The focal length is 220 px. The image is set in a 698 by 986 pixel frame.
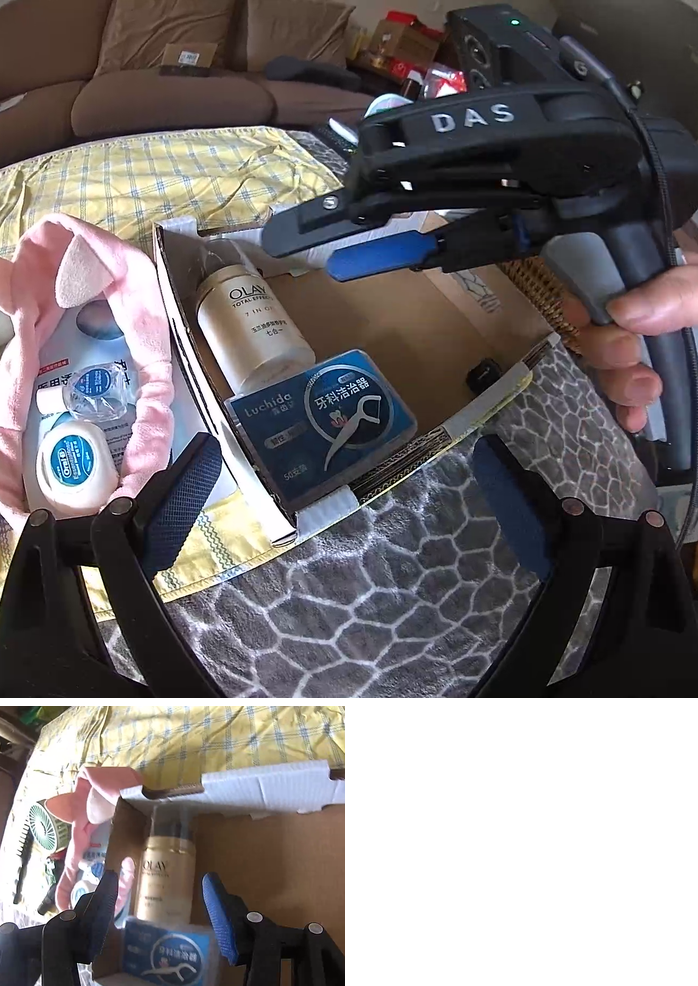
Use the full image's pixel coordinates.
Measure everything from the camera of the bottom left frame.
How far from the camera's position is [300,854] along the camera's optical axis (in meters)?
0.155

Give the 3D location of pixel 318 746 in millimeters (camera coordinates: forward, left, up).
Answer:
(159, -146, 92)

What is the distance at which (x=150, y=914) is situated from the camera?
0.163 meters

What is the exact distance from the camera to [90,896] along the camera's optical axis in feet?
0.312

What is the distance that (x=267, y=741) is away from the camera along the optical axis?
0.187 meters

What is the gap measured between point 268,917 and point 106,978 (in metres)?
0.147

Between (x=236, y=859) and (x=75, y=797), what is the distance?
0.208 meters

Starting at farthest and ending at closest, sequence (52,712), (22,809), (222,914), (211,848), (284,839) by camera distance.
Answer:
(52,712) → (22,809) → (211,848) → (284,839) → (222,914)

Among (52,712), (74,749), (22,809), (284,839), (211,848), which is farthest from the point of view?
(52,712)

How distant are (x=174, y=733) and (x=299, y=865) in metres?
0.215

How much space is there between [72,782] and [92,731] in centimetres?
10.7

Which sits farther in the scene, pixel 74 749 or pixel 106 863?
pixel 74 749

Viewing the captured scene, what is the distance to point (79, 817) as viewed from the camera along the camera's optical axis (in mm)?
252

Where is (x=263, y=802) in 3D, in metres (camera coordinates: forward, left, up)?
(0.155, -0.071, 0.032)

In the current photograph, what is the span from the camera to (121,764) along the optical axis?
0.926 feet

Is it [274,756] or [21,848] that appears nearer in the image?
[274,756]

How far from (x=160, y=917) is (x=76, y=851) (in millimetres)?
151

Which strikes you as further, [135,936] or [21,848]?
[21,848]

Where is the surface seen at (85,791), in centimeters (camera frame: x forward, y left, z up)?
(25.7, 11.3, 6.8)

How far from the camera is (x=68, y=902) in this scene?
0.835ft

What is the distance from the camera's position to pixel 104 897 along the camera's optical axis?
0.314 feet

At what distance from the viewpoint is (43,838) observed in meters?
0.289

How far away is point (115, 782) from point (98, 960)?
17.8 centimetres
